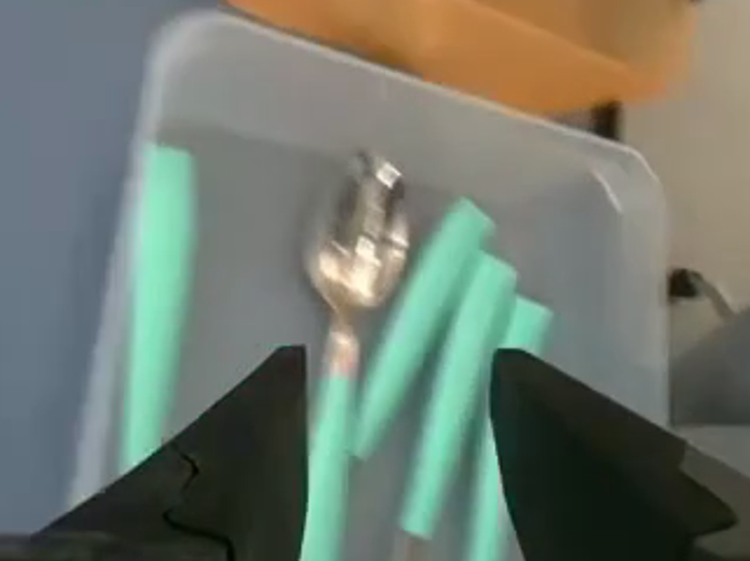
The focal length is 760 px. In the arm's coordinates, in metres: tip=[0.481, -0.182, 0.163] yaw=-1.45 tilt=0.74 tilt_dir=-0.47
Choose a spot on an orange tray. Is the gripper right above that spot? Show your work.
Orange tray: pixel (519, 36)
Where the gripper would land: (158, 413)
Offset right in the picture ~ 0.110 m
Offset up in the picture ~ 0.131 m
Picture right, in the arm's axes = (cos(yaw), sin(yaw)) = (cos(-1.45), sin(-1.45)) = (0.121, -0.993)
Picture up, in the arm's axes = (-sin(yaw), cos(yaw)) = (0.993, 0.121)
Move = offset right * picture right + offset up * picture up = 0.110 * (0.121, -0.993) + 0.131 * (0.993, 0.121) = (0.143, -0.093) m
Target = tip + move = (0.481, -0.182) + (0.143, -0.093) = (0.624, -0.275) m
Distance to move = sqrt(0.143**2 + (-0.093)**2) = 0.171 m
Lined up (within 0.02 m)? 0.171 >= 0.02, so no
